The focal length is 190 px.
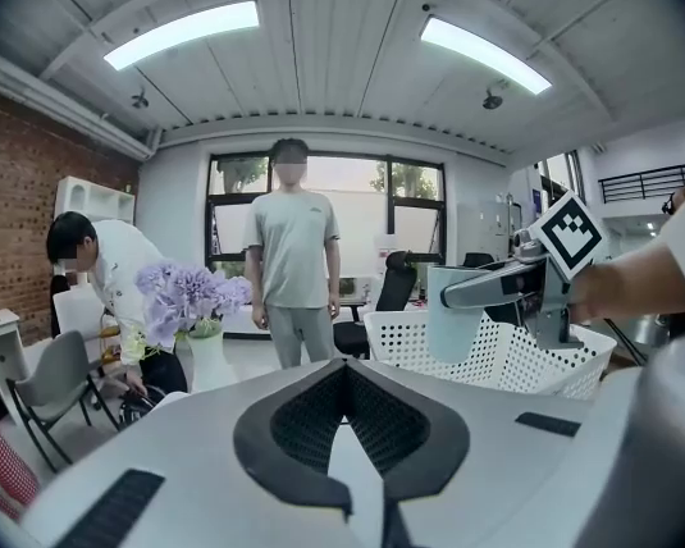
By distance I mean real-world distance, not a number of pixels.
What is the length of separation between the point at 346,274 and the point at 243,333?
1.61 metres

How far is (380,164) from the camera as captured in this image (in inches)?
101.64

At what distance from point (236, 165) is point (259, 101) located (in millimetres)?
1001

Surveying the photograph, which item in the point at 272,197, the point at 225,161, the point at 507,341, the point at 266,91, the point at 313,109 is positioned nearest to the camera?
the point at 507,341

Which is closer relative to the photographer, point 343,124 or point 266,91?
point 266,91

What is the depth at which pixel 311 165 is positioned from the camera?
2.50 meters

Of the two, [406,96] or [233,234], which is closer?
[406,96]

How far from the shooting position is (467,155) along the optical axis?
245.8 cm

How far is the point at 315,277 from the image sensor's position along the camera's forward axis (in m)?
0.99

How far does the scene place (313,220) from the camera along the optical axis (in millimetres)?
981

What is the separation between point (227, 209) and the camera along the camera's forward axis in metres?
2.44

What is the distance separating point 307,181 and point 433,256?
219.7 cm

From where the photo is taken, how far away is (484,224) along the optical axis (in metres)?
2.12

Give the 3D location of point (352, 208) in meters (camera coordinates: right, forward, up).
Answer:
(0.145, 2.626, 0.928)

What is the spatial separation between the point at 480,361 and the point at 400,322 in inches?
9.10

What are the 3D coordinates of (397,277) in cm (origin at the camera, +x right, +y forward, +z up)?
(47.3, 162.8, -2.9)

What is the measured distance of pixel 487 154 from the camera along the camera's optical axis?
2.37 meters

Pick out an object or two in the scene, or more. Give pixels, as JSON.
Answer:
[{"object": "cup", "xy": [453, 313]}]
